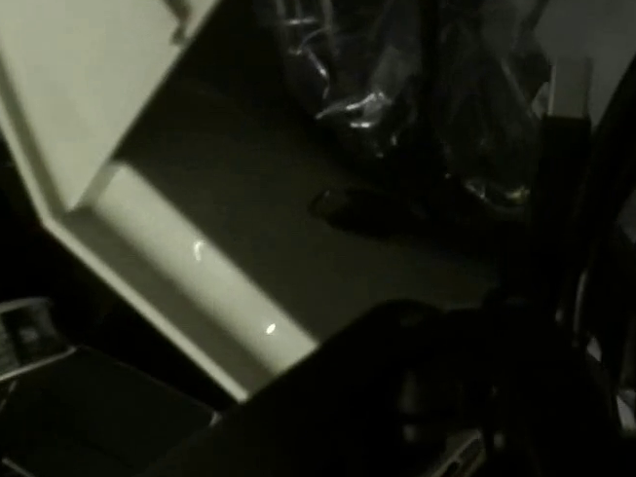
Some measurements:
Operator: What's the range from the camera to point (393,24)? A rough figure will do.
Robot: About 17 cm
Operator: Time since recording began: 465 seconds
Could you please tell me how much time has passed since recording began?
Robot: 465 seconds have passed since recording began.
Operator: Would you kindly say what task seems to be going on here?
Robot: It may be a pick-and-place task involving a pale, open container, but the photo doesn't make the task certain.
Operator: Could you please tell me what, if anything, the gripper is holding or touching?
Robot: It's too dark to tell for sure whether the gripper is holding or touching anything.
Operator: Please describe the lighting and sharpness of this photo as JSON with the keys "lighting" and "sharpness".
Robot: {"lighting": "very dim", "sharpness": "soft and somewhat blurry"}
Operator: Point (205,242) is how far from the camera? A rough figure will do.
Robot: About 15 cm
